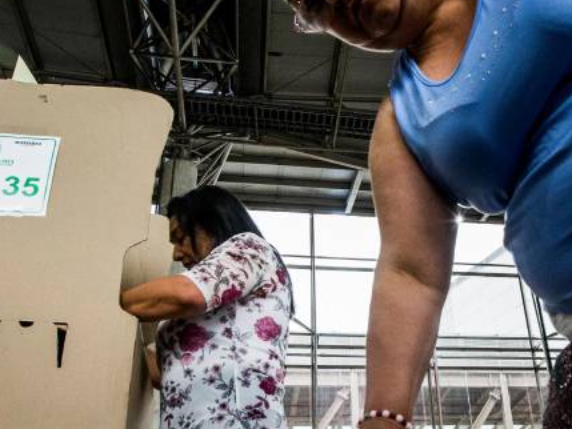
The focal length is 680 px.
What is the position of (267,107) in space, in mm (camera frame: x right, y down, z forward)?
(-140, -836, 5437)

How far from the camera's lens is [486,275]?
7838mm

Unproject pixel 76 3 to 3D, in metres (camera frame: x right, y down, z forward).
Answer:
(-1.40, -1.42, 4.80)

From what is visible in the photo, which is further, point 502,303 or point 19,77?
point 502,303

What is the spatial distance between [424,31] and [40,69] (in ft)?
16.4

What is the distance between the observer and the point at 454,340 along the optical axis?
8.05 metres

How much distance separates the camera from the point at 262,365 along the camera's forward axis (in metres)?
1.15

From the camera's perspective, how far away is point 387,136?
28.1 inches

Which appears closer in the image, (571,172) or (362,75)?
(571,172)

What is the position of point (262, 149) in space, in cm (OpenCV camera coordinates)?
(-22, -60, 646)

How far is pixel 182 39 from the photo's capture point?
5045 mm

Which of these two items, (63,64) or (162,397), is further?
(63,64)

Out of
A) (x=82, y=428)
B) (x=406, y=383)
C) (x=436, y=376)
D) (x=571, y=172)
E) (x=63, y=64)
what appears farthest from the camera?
(x=436, y=376)

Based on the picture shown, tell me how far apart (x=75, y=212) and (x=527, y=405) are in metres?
8.54

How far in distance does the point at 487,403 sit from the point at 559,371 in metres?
8.29

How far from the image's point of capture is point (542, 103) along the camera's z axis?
545 mm

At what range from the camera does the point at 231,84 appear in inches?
212

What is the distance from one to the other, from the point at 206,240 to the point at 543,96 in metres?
0.91

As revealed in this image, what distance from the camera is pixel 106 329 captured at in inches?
40.5

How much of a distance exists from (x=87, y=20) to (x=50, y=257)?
423 centimetres

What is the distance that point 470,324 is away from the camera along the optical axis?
8046 millimetres

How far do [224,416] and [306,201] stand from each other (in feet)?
19.6

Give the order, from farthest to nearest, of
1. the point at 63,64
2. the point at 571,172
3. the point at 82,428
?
the point at 63,64 → the point at 82,428 → the point at 571,172
